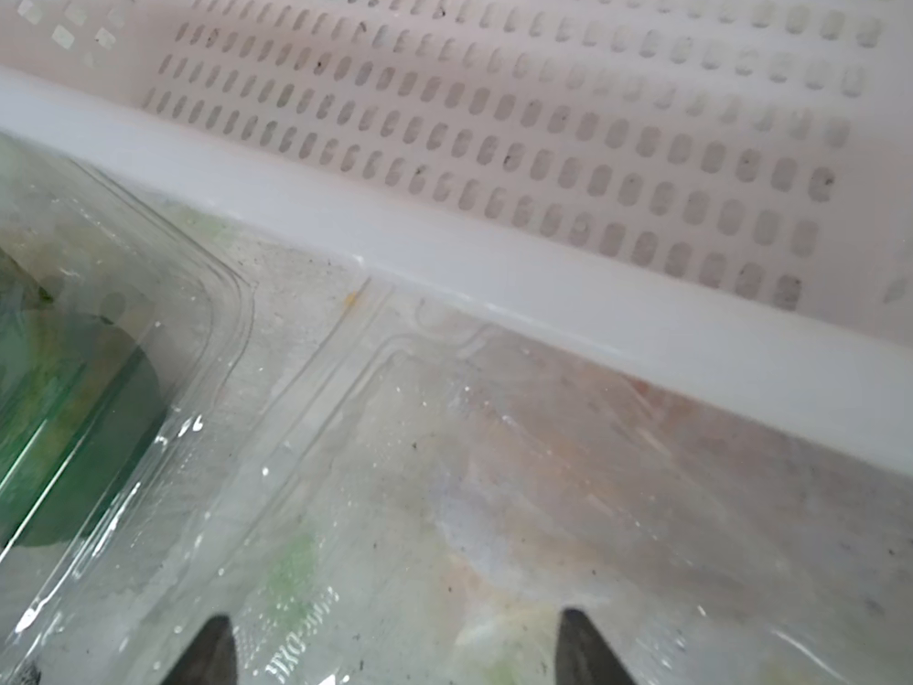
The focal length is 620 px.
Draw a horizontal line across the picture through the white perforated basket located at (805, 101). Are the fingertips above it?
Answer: No
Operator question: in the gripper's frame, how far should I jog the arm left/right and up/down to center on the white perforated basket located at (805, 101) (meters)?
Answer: Right: 0.123 m, up: 0.052 m
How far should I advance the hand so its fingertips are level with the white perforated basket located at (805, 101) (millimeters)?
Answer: Approx. 127 mm
